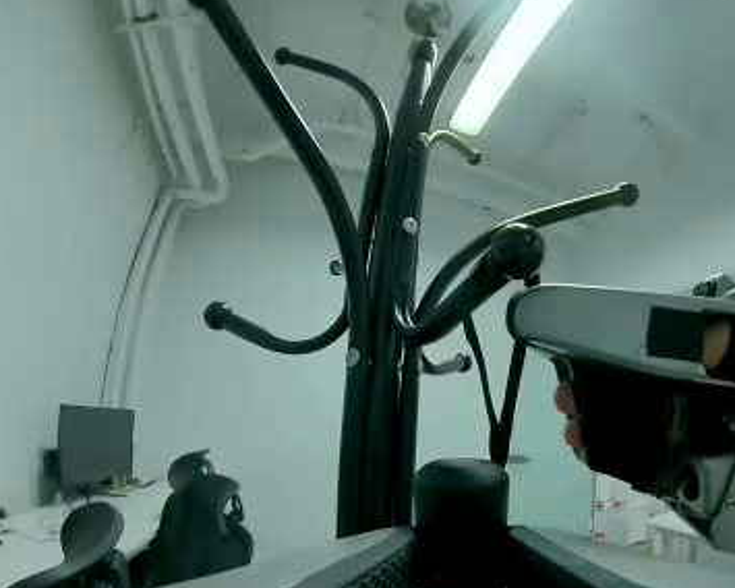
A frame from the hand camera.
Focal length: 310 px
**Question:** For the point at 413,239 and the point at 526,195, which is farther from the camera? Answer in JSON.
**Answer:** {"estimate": "point at 526,195"}

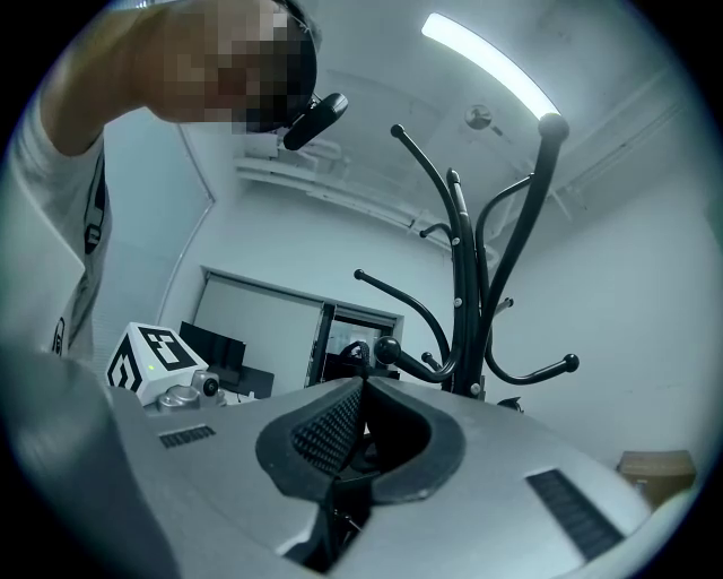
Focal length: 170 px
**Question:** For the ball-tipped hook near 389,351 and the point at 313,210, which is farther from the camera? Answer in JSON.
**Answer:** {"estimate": "point at 313,210"}

